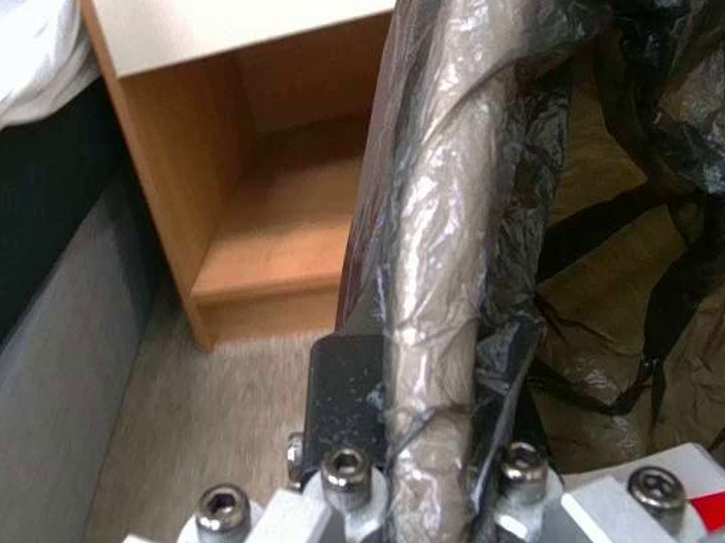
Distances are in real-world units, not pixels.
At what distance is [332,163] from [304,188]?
5.2 cm

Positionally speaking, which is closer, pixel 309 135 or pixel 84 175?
pixel 84 175

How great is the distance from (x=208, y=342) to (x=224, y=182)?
16.4 cm

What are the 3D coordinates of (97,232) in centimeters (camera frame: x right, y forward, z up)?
(-28.8, 69.2, 3.2)

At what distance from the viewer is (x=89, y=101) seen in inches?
26.20

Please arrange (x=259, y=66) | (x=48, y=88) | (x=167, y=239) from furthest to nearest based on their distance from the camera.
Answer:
(x=259, y=66)
(x=167, y=239)
(x=48, y=88)

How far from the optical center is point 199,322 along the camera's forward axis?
74.2 centimetres

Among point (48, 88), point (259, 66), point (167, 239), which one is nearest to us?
point (48, 88)

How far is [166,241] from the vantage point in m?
0.70

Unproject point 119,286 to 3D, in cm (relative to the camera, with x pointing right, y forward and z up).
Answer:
(-27.9, 73.5, -1.3)

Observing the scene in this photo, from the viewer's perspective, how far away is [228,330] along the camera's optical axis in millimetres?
757

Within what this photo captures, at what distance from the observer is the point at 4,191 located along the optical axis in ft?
1.75

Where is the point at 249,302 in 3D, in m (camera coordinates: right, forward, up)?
(-0.129, 0.736, -0.027)

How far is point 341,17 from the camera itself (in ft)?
1.87

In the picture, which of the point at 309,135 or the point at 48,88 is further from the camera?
the point at 309,135

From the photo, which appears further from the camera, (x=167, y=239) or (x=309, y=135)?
(x=309, y=135)

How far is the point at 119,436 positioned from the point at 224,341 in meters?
0.14

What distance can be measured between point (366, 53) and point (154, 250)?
34.9 cm

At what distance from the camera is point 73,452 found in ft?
2.01

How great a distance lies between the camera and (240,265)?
743 millimetres

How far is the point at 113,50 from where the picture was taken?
612 mm

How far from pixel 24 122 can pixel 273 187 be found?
337 mm

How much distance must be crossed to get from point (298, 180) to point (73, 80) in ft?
1.02
